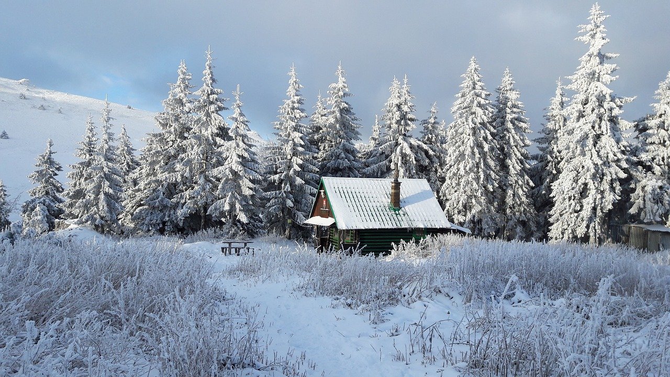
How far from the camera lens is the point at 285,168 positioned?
24.9m

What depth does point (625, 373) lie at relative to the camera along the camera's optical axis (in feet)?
10.8

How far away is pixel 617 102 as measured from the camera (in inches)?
862

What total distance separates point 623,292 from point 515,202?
68.9ft

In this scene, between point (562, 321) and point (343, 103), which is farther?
point (343, 103)

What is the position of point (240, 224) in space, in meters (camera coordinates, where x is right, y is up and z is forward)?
(-6.66, -2.53, 24.91)

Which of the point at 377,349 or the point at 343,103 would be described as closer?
the point at 377,349

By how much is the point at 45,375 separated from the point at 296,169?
21.8 m

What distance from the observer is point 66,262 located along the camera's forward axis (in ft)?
17.3

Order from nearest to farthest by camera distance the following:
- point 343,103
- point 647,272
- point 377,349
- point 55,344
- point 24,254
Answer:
point 55,344 < point 377,349 < point 24,254 < point 647,272 < point 343,103

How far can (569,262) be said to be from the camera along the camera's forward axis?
7270 millimetres

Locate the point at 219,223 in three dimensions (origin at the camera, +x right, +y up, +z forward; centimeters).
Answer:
(-852, -260, 2595)

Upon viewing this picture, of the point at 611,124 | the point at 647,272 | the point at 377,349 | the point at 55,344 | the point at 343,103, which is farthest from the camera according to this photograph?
the point at 343,103

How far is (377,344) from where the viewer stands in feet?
15.4

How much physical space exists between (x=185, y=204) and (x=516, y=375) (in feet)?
72.6

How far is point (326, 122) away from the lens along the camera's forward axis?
90.3ft

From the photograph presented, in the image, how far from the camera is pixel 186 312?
3.73m

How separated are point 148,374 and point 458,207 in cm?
2384

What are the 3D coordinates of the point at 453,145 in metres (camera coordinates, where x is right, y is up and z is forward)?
(8.72, 3.14, 25.98)

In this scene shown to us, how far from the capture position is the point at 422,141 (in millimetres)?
30375

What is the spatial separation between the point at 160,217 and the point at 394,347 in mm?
22164

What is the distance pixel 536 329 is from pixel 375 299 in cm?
275

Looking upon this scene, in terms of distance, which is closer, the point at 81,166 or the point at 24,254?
the point at 24,254
